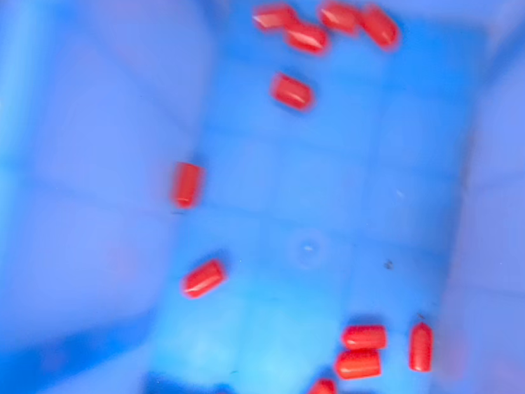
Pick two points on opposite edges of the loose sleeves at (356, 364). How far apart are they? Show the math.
True span ≈ 2.0 cm
Endpoints: (335, 366), (381, 362)
Span in pixels = √((381 - 335)² + (366 - 362)²) = 46 px
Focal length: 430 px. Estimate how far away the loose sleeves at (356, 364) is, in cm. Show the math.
Distance from the camera = focal length × true span / span in pixels = 430 × 2.0 / 46 = 18.7 cm
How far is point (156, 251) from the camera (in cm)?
18.4
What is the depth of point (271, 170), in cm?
20.4
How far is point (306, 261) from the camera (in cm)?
19.8
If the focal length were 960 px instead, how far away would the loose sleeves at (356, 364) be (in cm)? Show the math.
Distance from the camera = focal length × true span / span in pixels = 960 × 2.0 / 46 = 41.7 cm
